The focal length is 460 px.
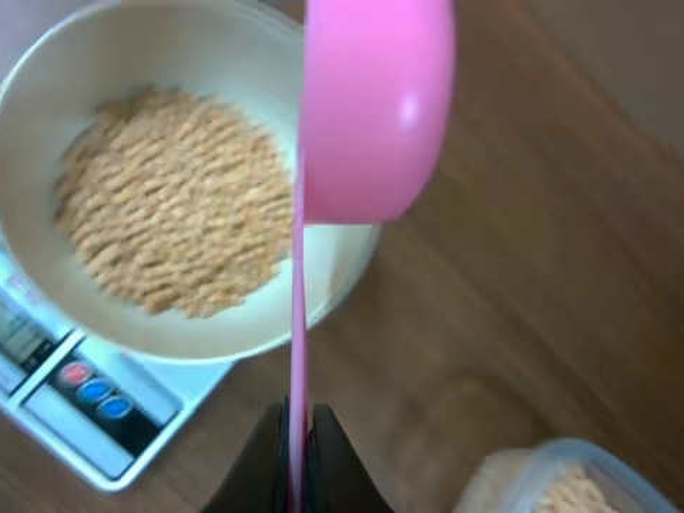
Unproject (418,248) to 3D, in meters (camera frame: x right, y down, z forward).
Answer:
(0.054, -0.006, 0.342)

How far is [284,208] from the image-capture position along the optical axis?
259mm

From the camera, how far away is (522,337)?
14.19 inches

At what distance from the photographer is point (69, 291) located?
19.3 cm

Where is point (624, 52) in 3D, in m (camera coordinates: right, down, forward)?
(0.254, -0.185, 0.440)

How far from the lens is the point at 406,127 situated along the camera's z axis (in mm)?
109

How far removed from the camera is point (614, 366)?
0.386 m

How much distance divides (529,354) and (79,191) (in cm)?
32.4

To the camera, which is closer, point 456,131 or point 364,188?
point 364,188

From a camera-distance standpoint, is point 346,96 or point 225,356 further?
point 225,356

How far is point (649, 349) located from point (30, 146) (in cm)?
45.9

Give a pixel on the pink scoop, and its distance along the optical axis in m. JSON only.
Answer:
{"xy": [374, 106], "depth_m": 0.107}

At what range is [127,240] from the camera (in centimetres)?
22.3

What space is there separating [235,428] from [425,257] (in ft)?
0.576

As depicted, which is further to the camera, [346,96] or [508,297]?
[508,297]

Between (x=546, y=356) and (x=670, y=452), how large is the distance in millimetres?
136

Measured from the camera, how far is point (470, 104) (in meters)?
0.377

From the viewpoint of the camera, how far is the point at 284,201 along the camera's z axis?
258 millimetres
